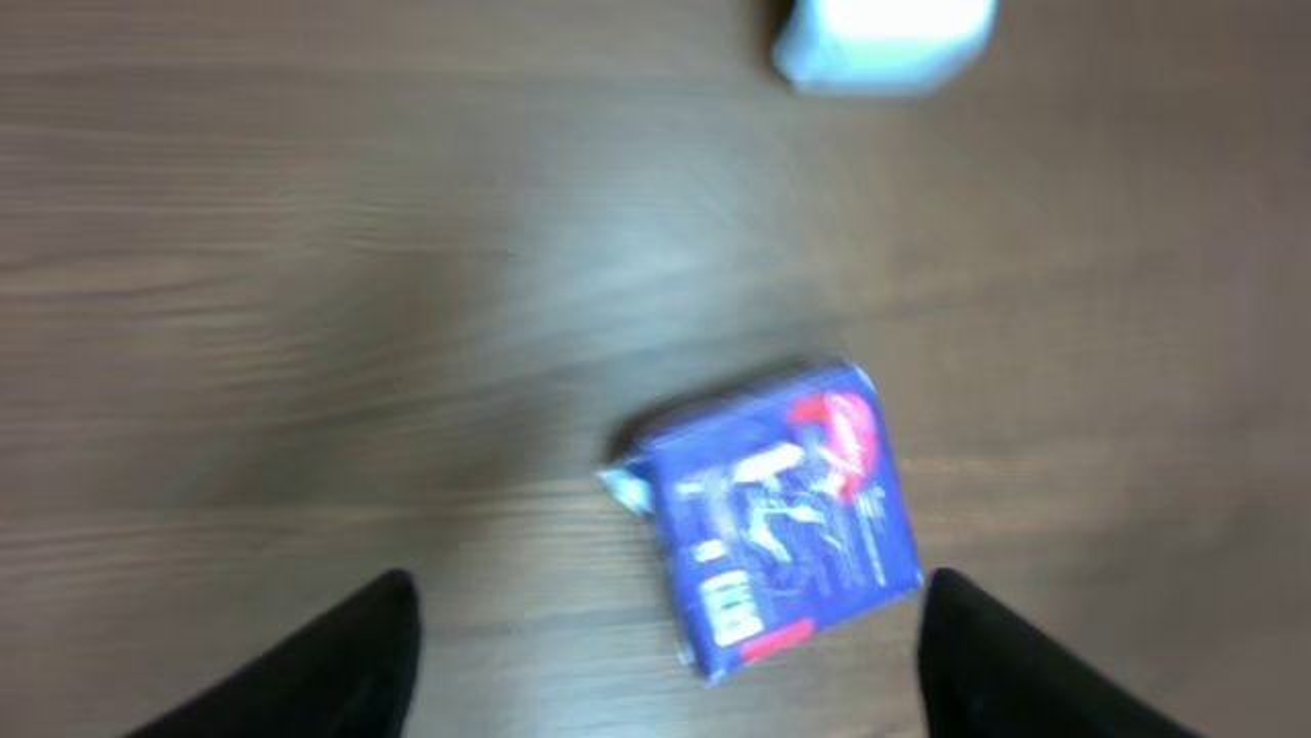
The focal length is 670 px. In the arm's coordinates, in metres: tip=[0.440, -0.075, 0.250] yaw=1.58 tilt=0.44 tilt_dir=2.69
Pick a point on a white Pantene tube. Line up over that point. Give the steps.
White Pantene tube: at (863, 48)
Going straight down, the gripper lands at: (554, 403)
Gap right in the picture ≈ 0.147 m
Gap up in the picture ≈ 0.178 m
Picture right, in the arm's axes = (cos(yaw), sin(yaw)) = (cos(1.58), sin(1.58)) = (-0.009, 1.000)
Picture up, in the arm's axes = (-sin(yaw), cos(yaw)) = (-1.000, -0.009)
Move = gap right × picture right + gap up × picture up = 0.147 × (-0.009, 1.000) + 0.178 × (-1.000, -0.009) = (-0.179, 0.145) m
Goal = tip + move = (0.440, -0.075) + (-0.179, 0.145) = (0.261, 0.070) m
Distance to move = √((-0.179)² + 0.145²) = 0.230 m
Lined up before the move (within 0.02 m)? 0.230 ≥ 0.02, so no
